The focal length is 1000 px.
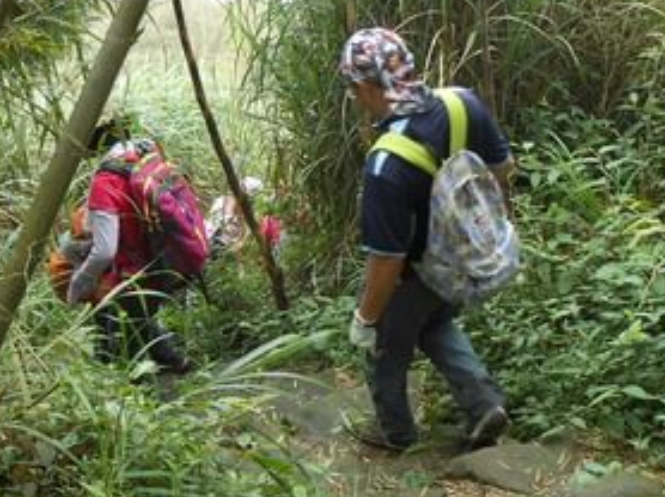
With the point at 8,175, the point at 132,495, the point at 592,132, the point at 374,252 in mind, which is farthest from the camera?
the point at 592,132

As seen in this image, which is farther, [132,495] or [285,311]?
[285,311]

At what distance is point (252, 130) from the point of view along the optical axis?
19.0ft

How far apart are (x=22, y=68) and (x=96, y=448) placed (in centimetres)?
90

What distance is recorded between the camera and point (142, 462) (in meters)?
2.34

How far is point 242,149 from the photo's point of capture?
611 centimetres

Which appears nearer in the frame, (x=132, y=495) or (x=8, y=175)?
(x=132, y=495)

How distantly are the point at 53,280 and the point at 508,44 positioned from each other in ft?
8.04

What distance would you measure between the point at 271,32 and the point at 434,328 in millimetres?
2225

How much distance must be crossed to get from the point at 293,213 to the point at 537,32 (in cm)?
156

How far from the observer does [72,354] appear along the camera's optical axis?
8.89 feet

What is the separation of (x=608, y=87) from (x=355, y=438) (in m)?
2.32

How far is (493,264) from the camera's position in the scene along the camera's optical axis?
348 cm

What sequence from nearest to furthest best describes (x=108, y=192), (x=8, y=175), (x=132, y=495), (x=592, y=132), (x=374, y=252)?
(x=132, y=495) < (x=8, y=175) < (x=374, y=252) < (x=108, y=192) < (x=592, y=132)

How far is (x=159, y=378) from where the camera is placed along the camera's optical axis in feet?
15.1

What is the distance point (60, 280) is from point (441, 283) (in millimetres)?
1707

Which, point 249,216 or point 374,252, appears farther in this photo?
point 249,216

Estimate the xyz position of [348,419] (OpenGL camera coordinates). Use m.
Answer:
(0.06, -0.67, -4.01)

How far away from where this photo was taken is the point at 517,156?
4.83 meters

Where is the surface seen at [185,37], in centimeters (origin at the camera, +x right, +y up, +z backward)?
(-61, 88, -410)

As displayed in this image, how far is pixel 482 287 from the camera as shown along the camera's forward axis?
3.50 m

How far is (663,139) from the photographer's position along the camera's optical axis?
4.81 metres

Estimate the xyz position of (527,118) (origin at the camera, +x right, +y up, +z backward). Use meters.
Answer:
(0.96, 0.65, -4.97)
